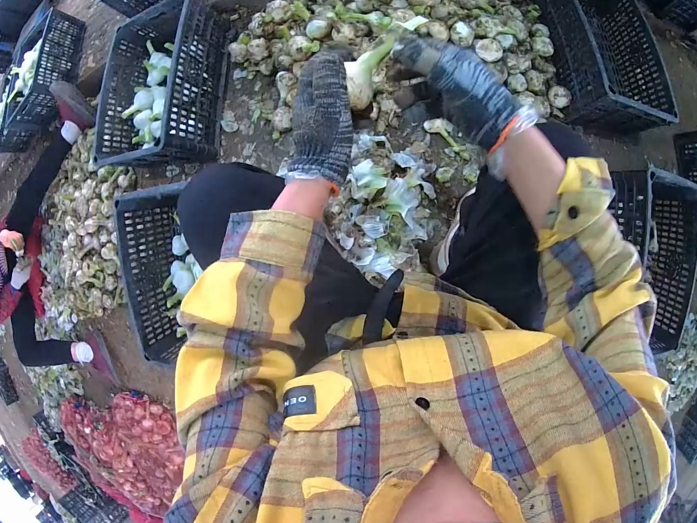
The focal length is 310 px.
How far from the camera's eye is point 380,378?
0.251 m

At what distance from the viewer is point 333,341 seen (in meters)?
0.361

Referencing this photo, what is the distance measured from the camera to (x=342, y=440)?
0.204m

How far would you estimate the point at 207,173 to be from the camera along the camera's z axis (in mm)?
305

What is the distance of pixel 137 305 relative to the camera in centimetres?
63.8

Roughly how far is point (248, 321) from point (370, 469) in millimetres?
155

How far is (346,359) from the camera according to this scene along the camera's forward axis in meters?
0.278

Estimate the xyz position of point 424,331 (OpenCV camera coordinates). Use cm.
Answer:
(9.2, 8.4, 35.7)

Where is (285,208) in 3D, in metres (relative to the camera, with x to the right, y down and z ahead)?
(-0.058, -0.050, 0.279)

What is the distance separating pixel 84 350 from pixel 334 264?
3.906 ft

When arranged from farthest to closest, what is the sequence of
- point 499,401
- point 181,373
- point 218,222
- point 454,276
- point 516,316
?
point 454,276 > point 516,316 > point 218,222 > point 181,373 > point 499,401

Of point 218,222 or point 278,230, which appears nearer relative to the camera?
point 278,230

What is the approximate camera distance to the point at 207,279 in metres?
0.258

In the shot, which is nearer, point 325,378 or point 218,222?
point 325,378

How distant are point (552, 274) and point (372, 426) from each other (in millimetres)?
230

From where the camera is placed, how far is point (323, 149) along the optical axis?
0.836 ft

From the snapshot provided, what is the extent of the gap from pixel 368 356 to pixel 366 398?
0.151 ft

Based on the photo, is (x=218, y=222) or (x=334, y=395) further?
(x=218, y=222)

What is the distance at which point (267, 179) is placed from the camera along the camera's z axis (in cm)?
32.6

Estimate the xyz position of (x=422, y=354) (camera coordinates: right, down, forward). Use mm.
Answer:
(68, 86, 269)

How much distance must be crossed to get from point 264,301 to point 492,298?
0.288 m

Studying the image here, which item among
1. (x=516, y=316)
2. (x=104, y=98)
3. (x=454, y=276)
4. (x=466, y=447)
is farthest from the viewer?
(x=104, y=98)

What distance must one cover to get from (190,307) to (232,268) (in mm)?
53
